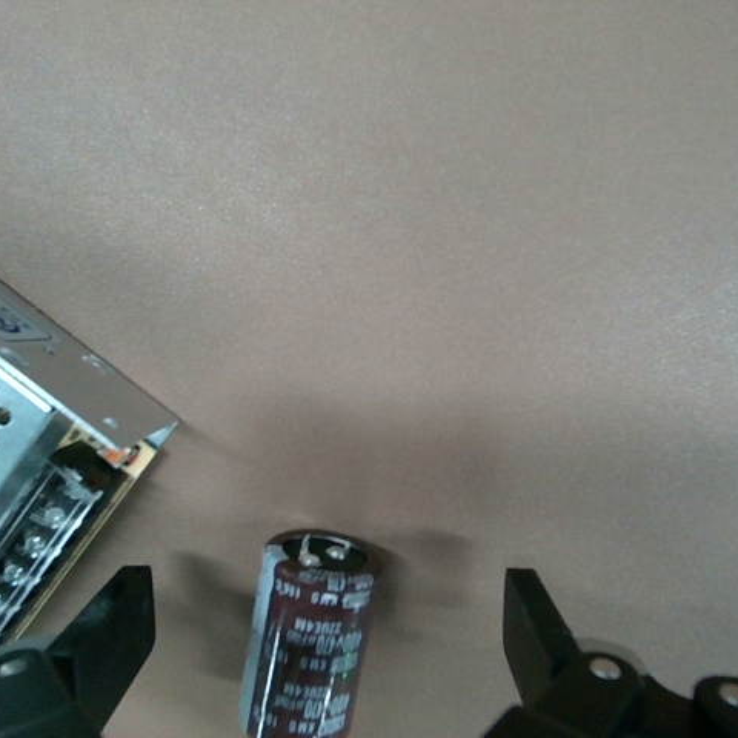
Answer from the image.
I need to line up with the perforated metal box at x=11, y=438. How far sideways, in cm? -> 6.3 to the left
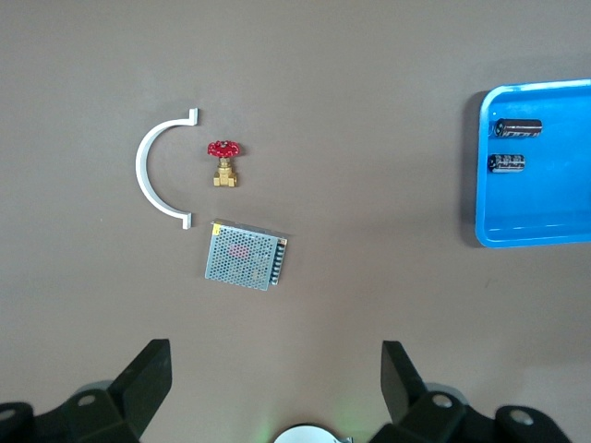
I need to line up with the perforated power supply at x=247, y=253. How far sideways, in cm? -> 7.8 to the left
